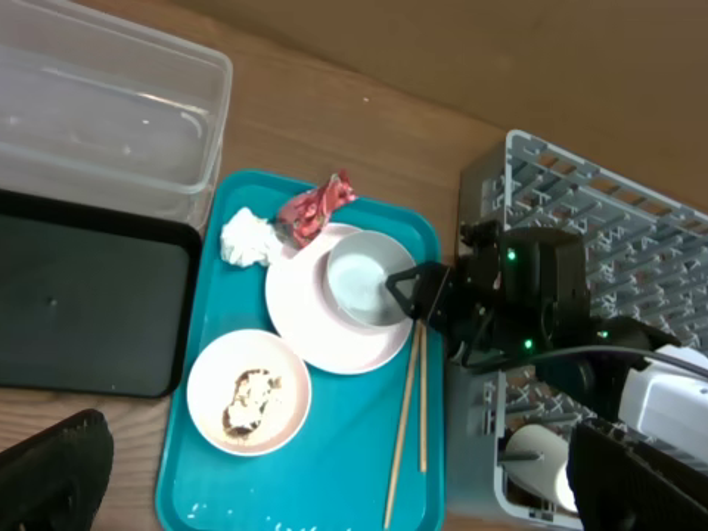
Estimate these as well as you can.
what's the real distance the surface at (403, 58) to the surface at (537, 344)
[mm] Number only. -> 484
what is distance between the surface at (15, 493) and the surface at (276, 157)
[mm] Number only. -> 591
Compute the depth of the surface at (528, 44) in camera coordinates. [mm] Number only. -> 669
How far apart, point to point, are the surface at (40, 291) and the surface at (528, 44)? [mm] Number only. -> 677
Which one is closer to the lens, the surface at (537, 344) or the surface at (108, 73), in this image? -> surface at (537, 344)
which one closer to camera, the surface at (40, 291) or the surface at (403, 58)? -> surface at (40, 291)
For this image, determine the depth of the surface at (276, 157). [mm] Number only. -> 628
